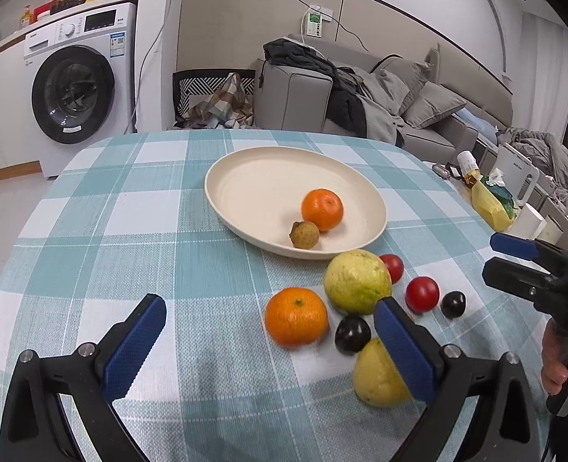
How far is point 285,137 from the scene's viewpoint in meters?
0.511

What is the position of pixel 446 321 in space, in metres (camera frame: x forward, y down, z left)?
(0.220, 0.100, -0.180)

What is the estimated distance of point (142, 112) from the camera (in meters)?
1.008

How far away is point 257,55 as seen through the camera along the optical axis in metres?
1.613

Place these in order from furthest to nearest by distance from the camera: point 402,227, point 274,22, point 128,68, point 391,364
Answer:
point 274,22 > point 128,68 > point 402,227 > point 391,364

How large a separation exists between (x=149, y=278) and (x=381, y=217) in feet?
0.885

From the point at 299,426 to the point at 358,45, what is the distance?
8.172 ft

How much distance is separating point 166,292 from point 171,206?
0.420 ft

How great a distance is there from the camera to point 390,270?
233mm

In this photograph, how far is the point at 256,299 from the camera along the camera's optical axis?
8.45 inches

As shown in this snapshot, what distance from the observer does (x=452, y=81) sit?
1.869m

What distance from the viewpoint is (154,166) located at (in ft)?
1.145

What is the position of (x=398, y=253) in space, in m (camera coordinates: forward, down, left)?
(0.291, 0.029, -0.145)

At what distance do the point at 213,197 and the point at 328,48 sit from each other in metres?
2.001

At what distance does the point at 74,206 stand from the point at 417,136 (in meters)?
1.662

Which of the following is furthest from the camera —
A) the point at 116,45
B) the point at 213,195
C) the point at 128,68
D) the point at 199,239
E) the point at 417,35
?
the point at 417,35

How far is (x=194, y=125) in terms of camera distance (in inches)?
64.85

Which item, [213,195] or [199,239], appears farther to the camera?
[213,195]

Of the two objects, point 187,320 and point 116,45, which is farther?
point 116,45

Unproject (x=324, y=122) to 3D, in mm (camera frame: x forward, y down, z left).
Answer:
(1129, -529, -205)

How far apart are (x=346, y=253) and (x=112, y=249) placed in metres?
0.234

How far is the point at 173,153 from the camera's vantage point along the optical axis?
1.282ft

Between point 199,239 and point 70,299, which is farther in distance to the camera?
point 199,239
